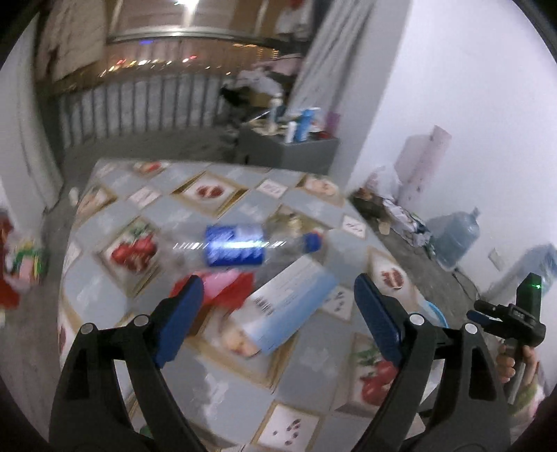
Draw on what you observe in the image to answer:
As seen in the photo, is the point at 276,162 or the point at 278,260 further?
the point at 276,162

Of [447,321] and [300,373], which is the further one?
[447,321]

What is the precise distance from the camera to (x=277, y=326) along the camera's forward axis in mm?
234

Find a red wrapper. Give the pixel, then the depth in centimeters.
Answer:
(223,285), 26.1 centimeters

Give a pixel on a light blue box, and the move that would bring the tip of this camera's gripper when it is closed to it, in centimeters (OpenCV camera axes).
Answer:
[289,306], offset (1.2, 7.3, 12.5)

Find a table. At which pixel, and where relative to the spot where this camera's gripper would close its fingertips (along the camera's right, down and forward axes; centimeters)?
(313, 365), offset (4.4, 15.2, 9.7)

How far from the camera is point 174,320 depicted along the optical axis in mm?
76

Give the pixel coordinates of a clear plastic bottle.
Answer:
(240, 245)

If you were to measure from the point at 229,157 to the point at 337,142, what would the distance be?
86.7 cm

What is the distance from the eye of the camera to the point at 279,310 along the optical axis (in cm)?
24.8

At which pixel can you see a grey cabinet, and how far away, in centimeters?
(289, 150), 99.9 centimeters

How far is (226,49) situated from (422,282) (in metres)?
2.614

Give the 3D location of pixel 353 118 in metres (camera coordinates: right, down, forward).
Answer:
(0.506, -0.702, 1.281)

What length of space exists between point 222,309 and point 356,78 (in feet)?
5.038

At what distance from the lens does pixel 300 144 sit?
1.035m

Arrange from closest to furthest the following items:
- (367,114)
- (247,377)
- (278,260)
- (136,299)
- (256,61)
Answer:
(247,377) → (136,299) → (278,260) → (367,114) → (256,61)

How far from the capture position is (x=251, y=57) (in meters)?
1.771

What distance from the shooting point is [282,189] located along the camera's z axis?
1.681ft

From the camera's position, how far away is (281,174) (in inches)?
22.50

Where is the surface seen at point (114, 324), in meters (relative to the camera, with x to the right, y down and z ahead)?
(-0.216, 0.134, 0.190)

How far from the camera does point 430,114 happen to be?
4.119ft

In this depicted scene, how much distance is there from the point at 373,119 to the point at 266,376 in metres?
1.418
